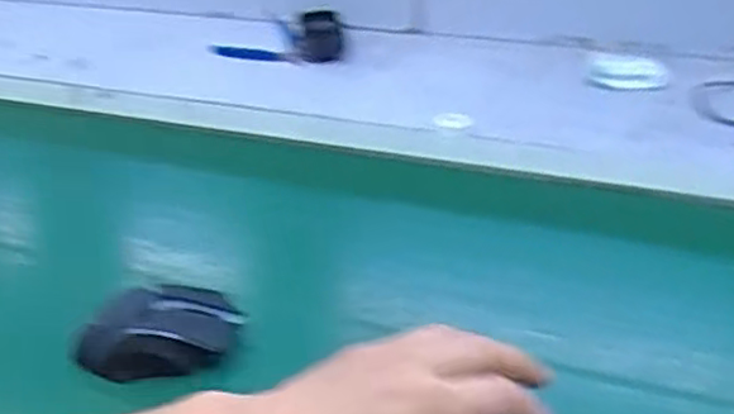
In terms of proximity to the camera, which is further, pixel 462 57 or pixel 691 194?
pixel 462 57

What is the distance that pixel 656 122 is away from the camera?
2.609 ft

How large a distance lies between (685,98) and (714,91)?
0.102ft

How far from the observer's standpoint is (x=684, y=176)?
2.348 ft

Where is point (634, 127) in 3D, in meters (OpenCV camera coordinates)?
(0.259, -0.077, 0.787)

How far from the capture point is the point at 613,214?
0.69 meters

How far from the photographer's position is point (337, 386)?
14.45 inches

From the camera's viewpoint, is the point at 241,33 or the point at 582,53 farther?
the point at 241,33

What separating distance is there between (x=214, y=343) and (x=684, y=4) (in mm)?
1088

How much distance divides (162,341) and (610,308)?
40.4cm

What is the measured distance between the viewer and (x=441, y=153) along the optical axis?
76.8 centimetres

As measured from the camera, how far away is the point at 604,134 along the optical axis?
0.77 m

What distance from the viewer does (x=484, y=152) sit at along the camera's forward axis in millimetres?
750

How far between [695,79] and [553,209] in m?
0.27

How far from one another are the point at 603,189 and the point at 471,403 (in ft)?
1.26

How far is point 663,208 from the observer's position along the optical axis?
685 millimetres

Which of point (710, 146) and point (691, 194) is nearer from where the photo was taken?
point (691, 194)

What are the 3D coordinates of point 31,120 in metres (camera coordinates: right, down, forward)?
(-0.377, -0.097, 0.878)

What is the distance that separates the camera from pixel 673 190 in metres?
0.68

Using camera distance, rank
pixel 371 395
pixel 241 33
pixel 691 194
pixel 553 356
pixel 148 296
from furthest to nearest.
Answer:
pixel 241 33 > pixel 553 356 > pixel 691 194 > pixel 148 296 > pixel 371 395

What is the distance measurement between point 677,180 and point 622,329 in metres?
0.14

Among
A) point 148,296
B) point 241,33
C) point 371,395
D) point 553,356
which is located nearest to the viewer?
point 371,395

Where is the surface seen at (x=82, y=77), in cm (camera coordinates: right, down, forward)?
(-33.8, -15.4, 93.3)
